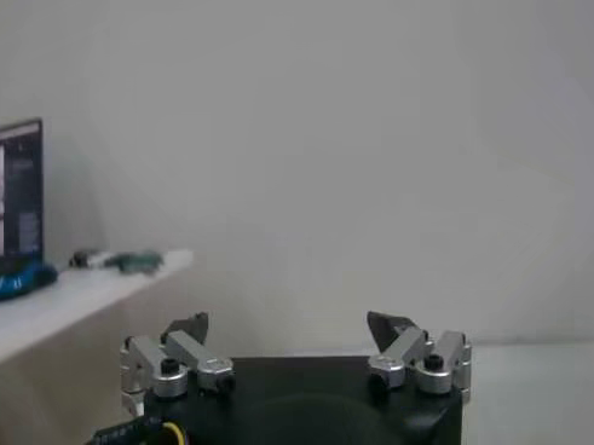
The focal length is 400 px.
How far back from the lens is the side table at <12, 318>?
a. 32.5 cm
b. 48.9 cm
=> a
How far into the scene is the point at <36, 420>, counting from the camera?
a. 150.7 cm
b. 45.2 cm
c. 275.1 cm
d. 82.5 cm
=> d
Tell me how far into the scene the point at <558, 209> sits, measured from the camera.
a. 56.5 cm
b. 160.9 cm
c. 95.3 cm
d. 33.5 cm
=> a
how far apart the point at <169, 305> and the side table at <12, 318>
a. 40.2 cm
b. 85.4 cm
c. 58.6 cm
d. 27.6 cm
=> a
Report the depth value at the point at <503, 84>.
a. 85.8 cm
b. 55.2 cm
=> b
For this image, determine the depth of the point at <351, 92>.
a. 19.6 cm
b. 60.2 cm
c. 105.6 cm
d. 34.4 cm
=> b
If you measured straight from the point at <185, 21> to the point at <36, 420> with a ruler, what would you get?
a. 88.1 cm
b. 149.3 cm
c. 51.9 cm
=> a
